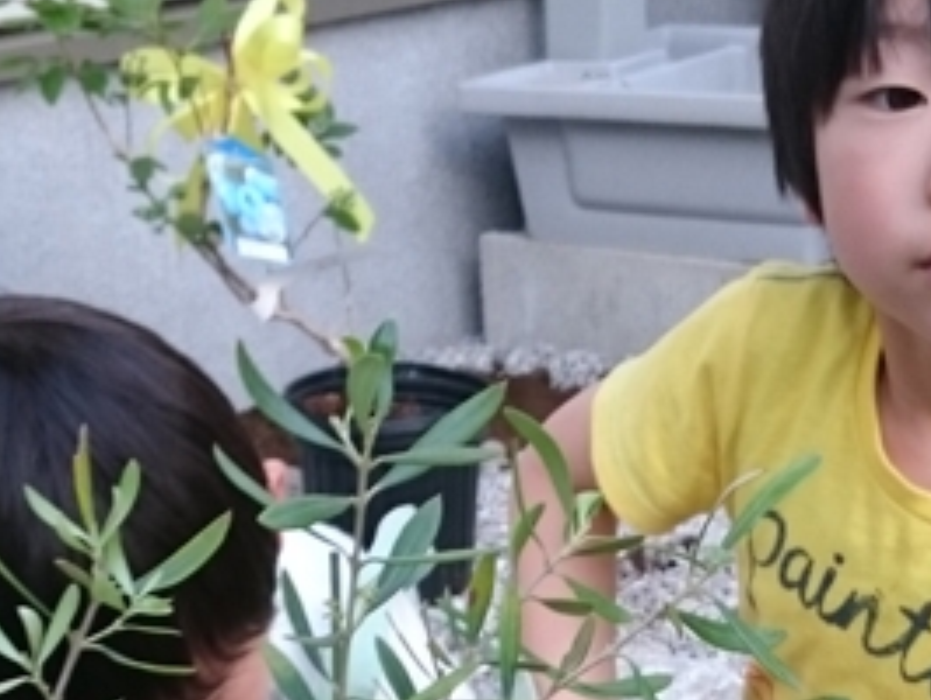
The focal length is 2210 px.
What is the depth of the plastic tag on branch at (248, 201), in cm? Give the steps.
Edges: (236, 138), (260, 262)
Real size: about 14.9 cm
Apparent size = sqrt((260 - 236)^2 + (262 - 138)^2) = 126 px
Distance = focal length * real size / apparent size = 2210 * 14.9 / 126 = 261.3 cm
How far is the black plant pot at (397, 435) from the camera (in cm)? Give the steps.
Edges: (424, 363), (424, 598)
Real size: about 30.1 cm
Apparent size = 598 - 363 = 235 px
Distance = focal length * real size / apparent size = 2210 * 30.1 / 235 = 283.1 cm
